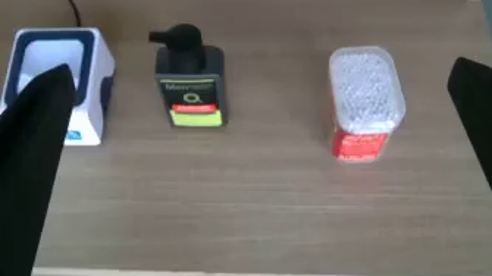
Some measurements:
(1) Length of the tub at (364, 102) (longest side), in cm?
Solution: 11.0 cm
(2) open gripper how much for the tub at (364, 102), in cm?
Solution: 6.2 cm
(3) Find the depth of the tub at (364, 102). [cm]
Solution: 43.4 cm
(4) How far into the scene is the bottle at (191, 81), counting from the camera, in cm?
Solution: 42.5 cm
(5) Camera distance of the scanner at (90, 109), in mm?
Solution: 468 mm
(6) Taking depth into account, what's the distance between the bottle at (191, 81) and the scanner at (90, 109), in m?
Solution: 0.113 m
